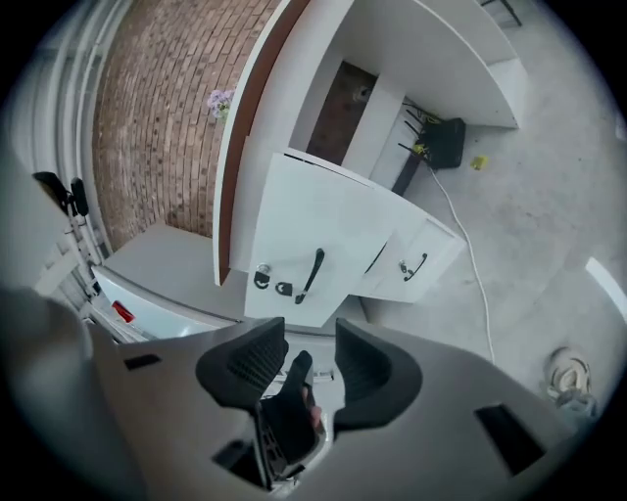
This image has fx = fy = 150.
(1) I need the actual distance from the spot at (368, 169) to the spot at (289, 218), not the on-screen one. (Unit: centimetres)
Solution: My estimate is 66 cm.
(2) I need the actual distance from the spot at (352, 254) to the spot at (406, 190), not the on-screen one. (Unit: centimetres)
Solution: My estimate is 80 cm.
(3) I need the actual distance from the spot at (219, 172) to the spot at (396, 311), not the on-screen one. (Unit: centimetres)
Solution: My estimate is 81 cm.
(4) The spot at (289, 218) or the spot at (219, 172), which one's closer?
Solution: The closer one is the spot at (289, 218).
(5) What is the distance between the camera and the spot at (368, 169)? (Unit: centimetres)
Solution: The camera is 64 cm from the spot at (368, 169).
